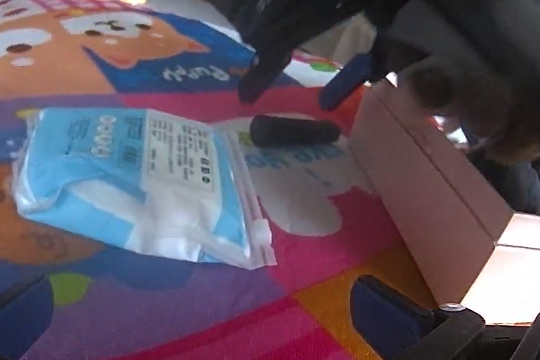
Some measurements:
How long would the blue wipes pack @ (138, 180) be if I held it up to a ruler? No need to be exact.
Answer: 11 centimeters.
